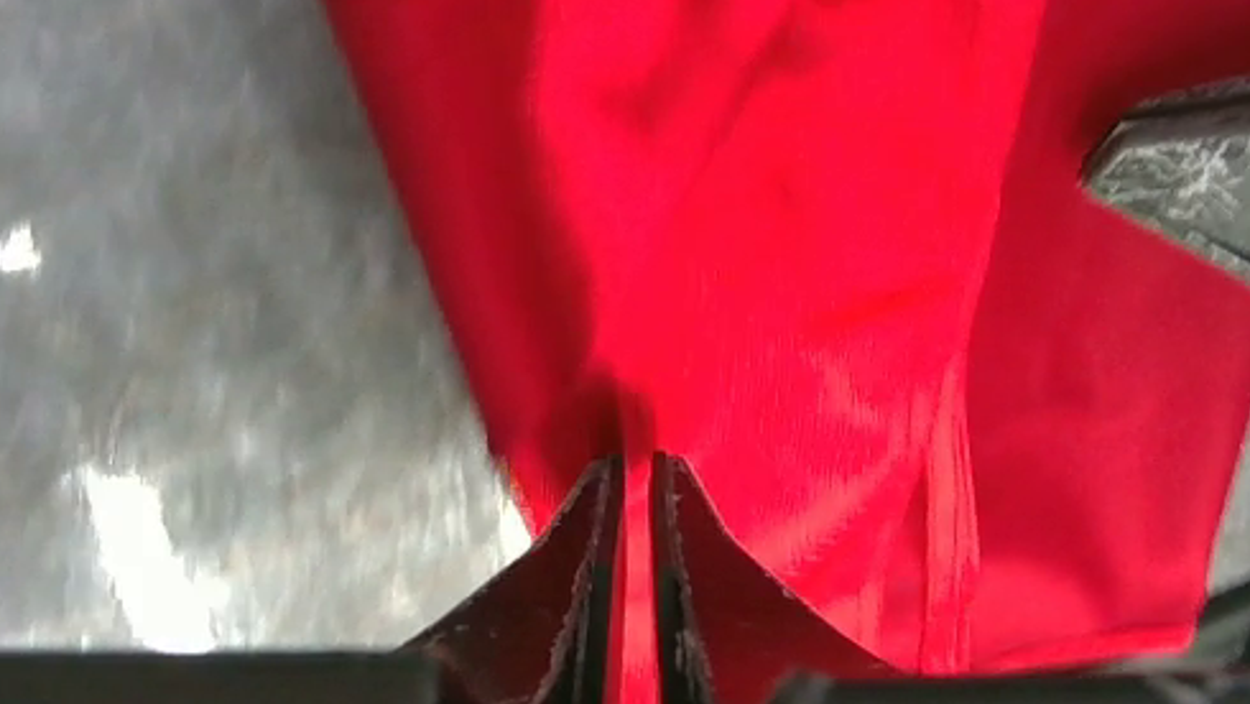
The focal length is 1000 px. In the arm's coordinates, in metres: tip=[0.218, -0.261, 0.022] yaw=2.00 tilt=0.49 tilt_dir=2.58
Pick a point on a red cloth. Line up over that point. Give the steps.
Red cloth: at (715, 72)
Spot straight below the gripper: (632, 476)
Error right in the picture ~ 0.013 m
Error up in the picture ~ 0.059 m
Picture right, in the arm's axes = (cos(yaw), sin(yaw)) = (cos(2.00), sin(2.00)) = (-0.416, 0.909)
Picture up, in the arm's axes = (-sin(yaw), cos(yaw)) = (-0.909, -0.416)
Move = error right * picture right + error up * picture up = 0.013 * (-0.416, 0.909) + 0.059 * (-0.909, -0.416) = (-0.059, -0.013) m
New position = tip + move = (0.218, -0.261) + (-0.059, -0.013) = (0.159, -0.274) m
Distance to move = sqrt((-0.059)**2 + (-0.013)**2) = 0.060 m
Lined up before the move (within 0.02 m)? 0.060 >= 0.02, so no
